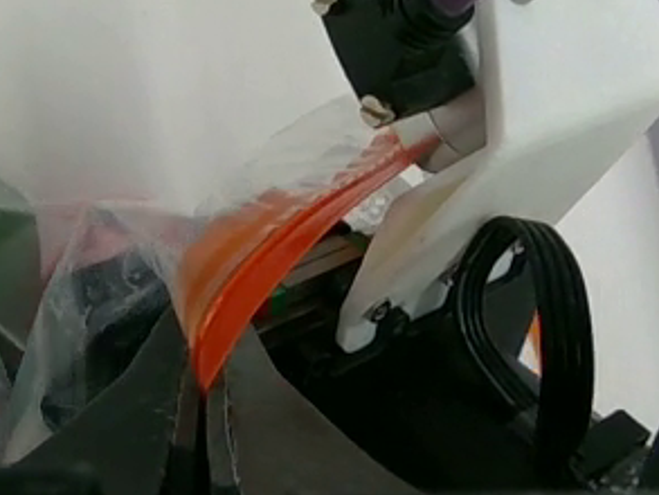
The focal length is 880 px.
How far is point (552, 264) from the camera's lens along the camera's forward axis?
0.589 feet

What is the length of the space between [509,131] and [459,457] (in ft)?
0.22

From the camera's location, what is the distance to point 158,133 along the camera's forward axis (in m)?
0.35

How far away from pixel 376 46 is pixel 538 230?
0.191ft

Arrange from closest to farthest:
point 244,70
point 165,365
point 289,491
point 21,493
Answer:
point 21,493 → point 289,491 → point 165,365 → point 244,70

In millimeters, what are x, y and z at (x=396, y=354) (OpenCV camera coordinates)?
(13, 21, 178)

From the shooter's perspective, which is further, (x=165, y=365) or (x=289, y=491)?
(x=165, y=365)

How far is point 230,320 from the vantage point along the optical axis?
0.405ft

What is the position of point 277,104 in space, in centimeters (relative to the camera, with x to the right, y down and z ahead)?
(-2.4, -6.5, 39.7)

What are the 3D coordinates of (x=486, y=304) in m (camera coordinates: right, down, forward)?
(0.032, 0.012, 0.189)

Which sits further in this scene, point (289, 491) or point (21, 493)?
point (289, 491)

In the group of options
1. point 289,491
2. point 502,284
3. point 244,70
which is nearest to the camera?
point 289,491

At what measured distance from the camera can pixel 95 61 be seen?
0.33 meters

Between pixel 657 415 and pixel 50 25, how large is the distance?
0.43 m

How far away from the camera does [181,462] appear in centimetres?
8.3

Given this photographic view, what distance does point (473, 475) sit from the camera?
17.0cm

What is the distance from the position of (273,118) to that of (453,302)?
9.02 inches

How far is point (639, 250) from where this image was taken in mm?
600

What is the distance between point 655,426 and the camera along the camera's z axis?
0.56m

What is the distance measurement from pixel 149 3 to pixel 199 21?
0.084 ft

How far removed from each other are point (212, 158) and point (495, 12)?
239 mm

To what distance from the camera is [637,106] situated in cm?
14.9
